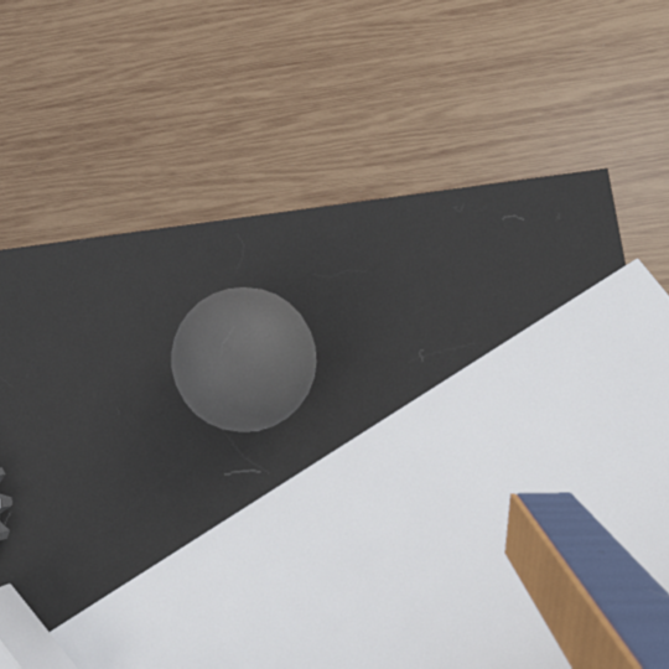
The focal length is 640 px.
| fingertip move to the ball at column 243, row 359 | 0.001 m right, 0.006 m up, 0.073 m forward |
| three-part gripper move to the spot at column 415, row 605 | 0.055 m right, 0.075 m down, 0.075 m forward |
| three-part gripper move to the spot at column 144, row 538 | 0.035 m left, 0.065 m down, 0.096 m forward |
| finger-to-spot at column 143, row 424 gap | 0.123 m |
